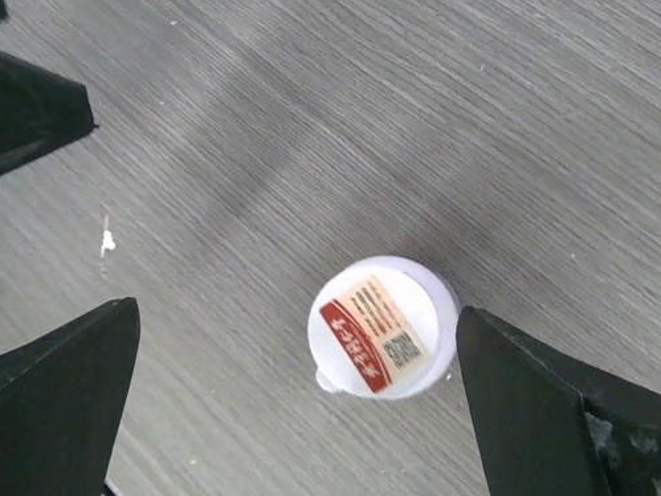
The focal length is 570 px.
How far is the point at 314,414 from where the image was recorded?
0.284 m

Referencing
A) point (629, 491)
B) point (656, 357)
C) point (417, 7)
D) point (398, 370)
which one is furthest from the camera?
point (417, 7)

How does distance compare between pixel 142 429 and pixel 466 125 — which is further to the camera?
pixel 142 429

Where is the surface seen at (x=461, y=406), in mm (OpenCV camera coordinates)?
(61, 74, 268)

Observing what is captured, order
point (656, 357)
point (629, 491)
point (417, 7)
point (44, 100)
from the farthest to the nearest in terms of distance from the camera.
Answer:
1. point (417, 7)
2. point (656, 357)
3. point (44, 100)
4. point (629, 491)

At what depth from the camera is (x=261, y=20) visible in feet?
0.992

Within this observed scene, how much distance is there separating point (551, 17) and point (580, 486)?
241mm

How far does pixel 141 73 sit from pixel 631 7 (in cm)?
24.8

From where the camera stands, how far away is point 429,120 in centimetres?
27.9

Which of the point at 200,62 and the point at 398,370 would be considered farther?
the point at 200,62

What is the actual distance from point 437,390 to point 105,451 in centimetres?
18.0

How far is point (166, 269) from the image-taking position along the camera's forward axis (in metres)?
0.308

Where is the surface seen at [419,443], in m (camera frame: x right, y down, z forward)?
(0.042, 0.093, 0.272)

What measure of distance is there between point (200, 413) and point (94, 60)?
0.209 meters

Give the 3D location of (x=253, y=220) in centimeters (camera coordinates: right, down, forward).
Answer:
(-4.0, -1.4, 29.7)

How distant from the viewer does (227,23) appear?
1.007 feet

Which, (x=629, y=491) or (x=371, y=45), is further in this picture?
(x=371, y=45)

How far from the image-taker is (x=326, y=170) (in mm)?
290

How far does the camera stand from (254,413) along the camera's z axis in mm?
292

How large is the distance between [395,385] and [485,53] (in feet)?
0.585

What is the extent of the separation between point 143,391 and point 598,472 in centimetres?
27.1

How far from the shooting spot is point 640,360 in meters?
0.252

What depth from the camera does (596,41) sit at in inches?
10.35
